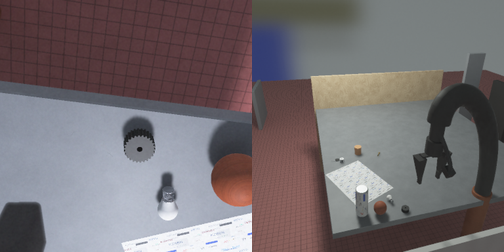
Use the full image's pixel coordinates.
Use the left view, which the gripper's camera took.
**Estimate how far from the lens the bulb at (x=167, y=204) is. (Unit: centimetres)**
~38.3 cm

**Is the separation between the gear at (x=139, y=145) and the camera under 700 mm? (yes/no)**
yes

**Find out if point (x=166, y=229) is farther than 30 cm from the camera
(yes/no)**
yes

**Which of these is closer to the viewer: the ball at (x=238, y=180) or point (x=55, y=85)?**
the ball at (x=238, y=180)

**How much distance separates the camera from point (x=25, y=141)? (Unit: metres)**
~0.365 m

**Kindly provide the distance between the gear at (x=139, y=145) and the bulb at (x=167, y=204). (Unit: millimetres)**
~83 mm

